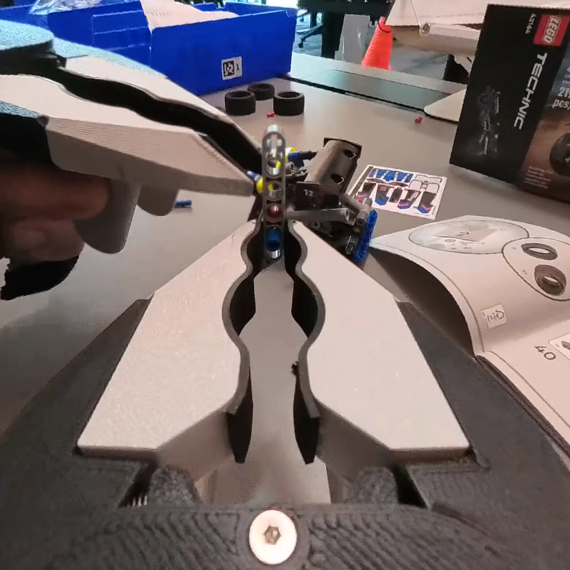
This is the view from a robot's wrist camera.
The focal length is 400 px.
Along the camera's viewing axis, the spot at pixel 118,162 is 12.0 cm out.
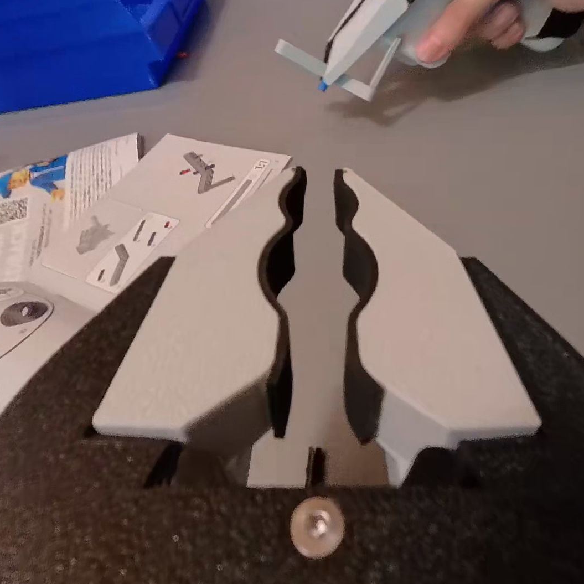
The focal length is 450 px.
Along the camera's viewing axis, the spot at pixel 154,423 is 7.0 cm out.
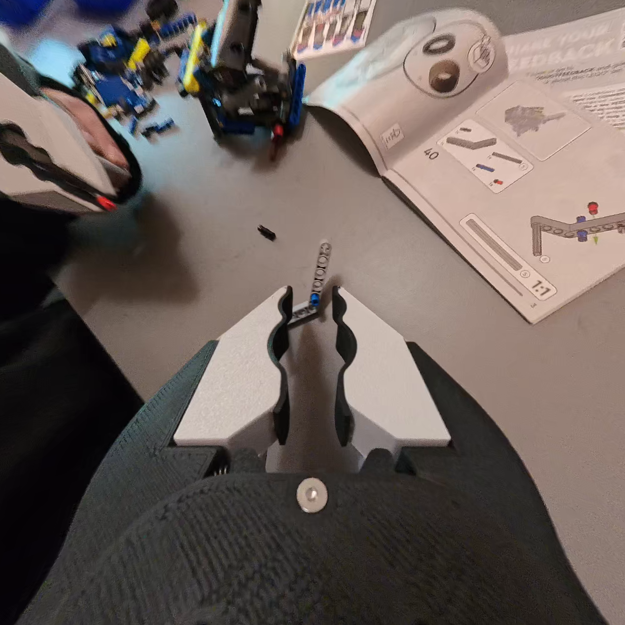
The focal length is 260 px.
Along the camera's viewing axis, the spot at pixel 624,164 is 14.1 cm out.
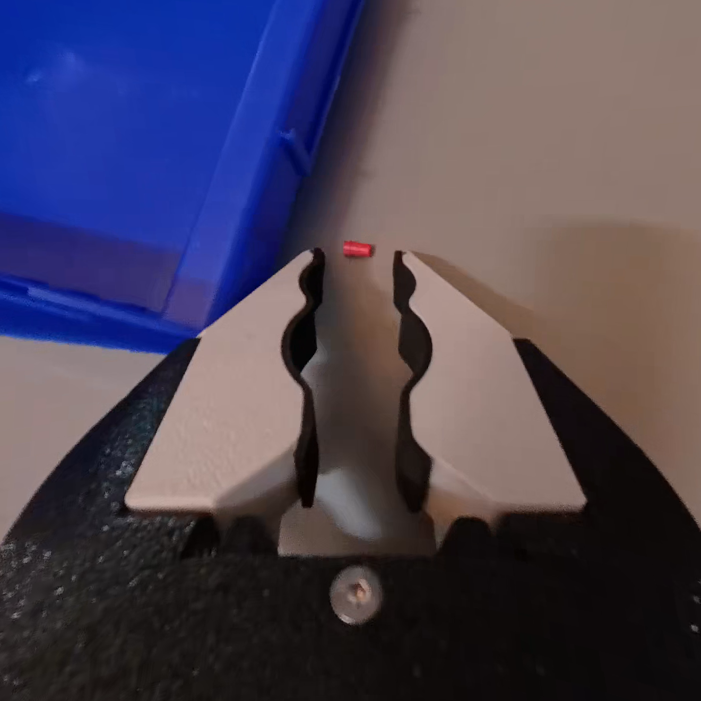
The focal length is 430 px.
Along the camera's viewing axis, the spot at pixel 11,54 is 19.0 cm out.
